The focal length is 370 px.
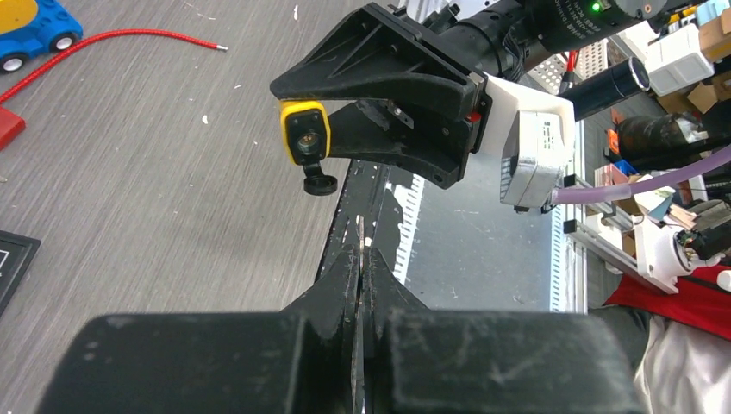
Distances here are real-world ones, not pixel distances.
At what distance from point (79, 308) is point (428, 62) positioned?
1.187ft

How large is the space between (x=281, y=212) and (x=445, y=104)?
0.300 m

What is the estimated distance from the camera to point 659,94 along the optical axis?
3.440 meters

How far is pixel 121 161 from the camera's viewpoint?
37.9cm

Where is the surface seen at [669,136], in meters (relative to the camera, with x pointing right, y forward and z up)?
(2.149, 2.607, 0.504)

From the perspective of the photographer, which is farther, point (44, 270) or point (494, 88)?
point (44, 270)

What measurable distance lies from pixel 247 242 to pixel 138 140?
0.519 ft

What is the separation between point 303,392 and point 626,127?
3.608 meters

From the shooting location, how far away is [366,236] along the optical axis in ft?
1.688

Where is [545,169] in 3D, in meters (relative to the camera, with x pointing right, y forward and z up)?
(0.090, 0.185, 0.019)

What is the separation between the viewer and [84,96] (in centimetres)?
37.6

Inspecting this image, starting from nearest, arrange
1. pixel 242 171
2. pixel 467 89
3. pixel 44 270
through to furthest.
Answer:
pixel 467 89
pixel 44 270
pixel 242 171

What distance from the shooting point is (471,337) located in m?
0.033

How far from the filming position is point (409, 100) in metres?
0.217

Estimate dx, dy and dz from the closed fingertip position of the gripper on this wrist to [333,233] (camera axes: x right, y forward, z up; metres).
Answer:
(-0.039, 0.340, -0.015)

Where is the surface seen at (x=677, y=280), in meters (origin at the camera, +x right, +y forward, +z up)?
(0.755, 0.890, -0.175)

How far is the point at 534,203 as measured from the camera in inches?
8.10

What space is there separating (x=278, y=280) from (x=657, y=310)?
91.8cm

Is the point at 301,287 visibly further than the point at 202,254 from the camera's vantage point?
Yes

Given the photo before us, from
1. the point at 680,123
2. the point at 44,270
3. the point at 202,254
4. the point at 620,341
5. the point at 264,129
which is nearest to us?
the point at 44,270

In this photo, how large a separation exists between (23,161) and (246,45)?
0.278m

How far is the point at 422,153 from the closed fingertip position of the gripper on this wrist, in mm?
132

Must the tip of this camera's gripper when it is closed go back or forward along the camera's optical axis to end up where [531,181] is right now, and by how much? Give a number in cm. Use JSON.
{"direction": "forward", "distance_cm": 4.2}

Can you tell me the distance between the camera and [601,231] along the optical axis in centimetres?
83.1

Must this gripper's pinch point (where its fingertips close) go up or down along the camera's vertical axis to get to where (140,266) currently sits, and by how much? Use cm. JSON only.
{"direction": "down", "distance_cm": 4.0}

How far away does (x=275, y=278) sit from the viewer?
0.434m
